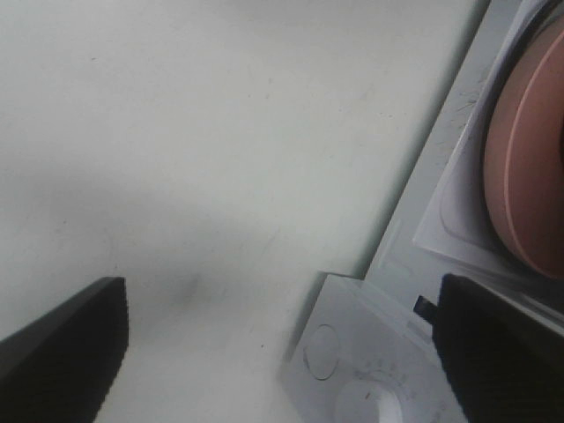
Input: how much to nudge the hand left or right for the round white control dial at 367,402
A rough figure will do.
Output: right by 5 cm
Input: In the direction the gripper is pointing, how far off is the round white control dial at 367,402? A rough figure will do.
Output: 9 cm
